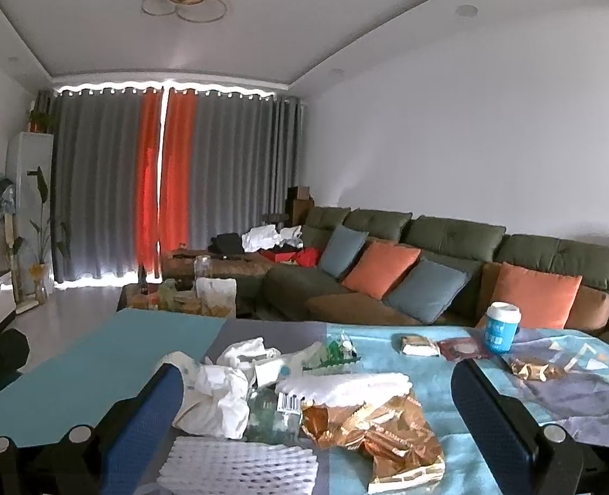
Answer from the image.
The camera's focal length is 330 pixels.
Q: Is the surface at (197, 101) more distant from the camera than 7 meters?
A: no
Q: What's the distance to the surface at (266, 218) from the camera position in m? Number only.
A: 4.10
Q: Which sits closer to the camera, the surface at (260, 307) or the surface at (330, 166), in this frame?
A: surface at (260, 307)
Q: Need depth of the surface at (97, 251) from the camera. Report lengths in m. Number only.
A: 3.35
